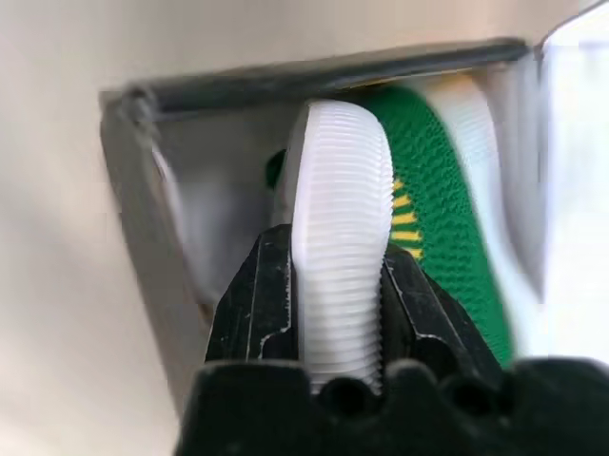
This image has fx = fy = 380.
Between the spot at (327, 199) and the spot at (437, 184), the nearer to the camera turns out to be the spot at (327, 199).
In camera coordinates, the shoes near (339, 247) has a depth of 73mm.
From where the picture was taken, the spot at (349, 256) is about 73mm away.
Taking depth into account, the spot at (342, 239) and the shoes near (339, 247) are 2mm apart.
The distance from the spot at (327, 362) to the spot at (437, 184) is 61mm.
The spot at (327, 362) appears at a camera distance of 68mm.
